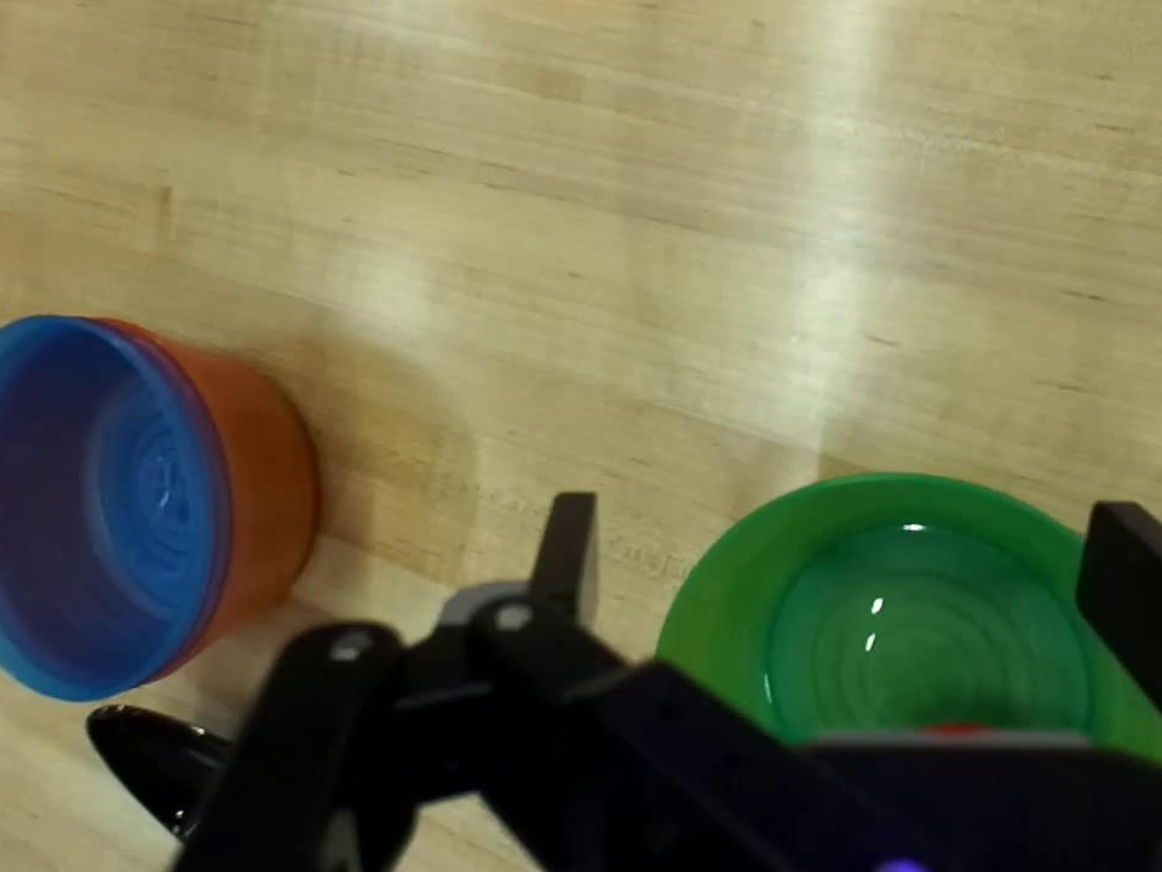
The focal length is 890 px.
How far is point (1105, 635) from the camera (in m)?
0.15
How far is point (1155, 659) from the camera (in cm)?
13.7
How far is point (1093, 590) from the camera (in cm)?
15.7
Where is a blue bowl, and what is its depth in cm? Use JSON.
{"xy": [81, 486], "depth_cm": 32.2}
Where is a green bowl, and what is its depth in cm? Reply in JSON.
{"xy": [872, 615], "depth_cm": 24.1}
